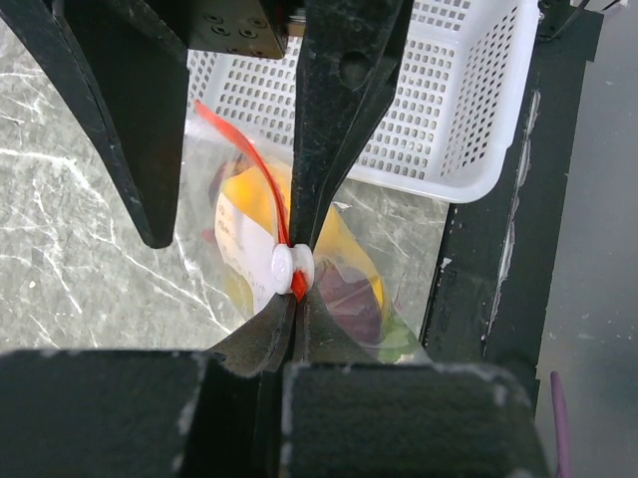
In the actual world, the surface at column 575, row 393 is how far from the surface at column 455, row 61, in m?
Close to 0.393 m.
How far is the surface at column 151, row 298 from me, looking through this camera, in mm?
Estimated at 430 mm.
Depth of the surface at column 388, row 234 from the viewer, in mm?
437 mm or so.
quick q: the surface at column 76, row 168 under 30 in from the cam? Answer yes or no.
yes
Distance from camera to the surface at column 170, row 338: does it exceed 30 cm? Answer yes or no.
yes
